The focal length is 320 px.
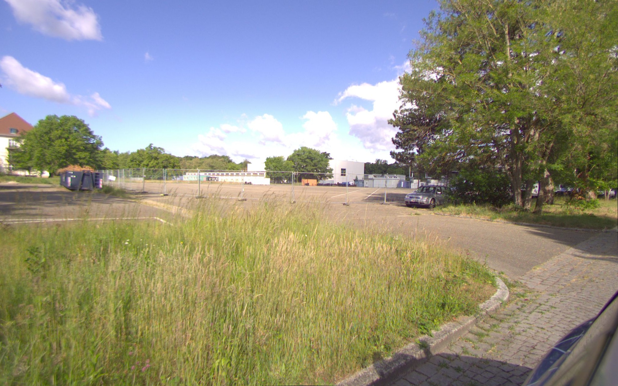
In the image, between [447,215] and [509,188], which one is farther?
[509,188]

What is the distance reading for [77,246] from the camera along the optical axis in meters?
4.03

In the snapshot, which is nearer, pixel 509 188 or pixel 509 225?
pixel 509 225

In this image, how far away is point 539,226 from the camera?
12.4m

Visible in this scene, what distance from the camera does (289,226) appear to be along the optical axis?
6.05 meters

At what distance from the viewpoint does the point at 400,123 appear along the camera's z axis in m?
25.0

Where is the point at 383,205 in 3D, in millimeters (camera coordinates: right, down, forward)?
(5079, 983, 20665)

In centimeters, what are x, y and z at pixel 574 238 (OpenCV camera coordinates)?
(822, 145, 974)

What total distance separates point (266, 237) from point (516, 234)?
319 inches

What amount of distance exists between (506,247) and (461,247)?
1.09 metres

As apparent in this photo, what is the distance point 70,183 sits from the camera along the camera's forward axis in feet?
83.0

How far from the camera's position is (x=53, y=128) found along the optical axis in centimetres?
6183

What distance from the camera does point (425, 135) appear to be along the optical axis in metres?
26.5

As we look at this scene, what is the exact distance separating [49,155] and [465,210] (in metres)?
74.0

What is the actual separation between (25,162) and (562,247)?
9528 cm

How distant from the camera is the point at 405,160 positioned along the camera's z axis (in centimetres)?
2380

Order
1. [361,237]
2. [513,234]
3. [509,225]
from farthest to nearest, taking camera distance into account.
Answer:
[509,225] → [513,234] → [361,237]

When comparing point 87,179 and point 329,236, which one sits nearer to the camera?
point 329,236

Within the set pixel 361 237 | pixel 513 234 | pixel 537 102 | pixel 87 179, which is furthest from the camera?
pixel 87 179

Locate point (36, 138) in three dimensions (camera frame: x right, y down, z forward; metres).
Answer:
(-51.54, -9.31, 61.32)

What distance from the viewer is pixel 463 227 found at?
429 inches

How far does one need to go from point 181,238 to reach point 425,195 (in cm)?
1739

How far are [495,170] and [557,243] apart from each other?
885cm
